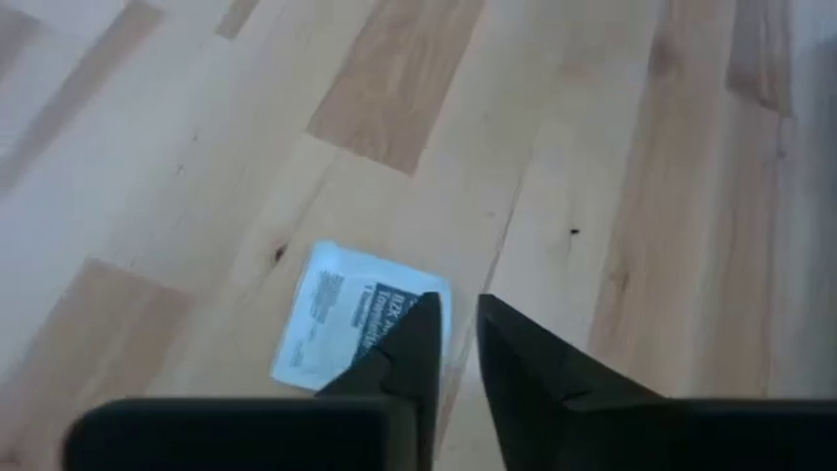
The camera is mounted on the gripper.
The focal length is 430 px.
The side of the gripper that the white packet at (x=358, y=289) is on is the left.
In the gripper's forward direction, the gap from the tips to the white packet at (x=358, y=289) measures 4 cm.
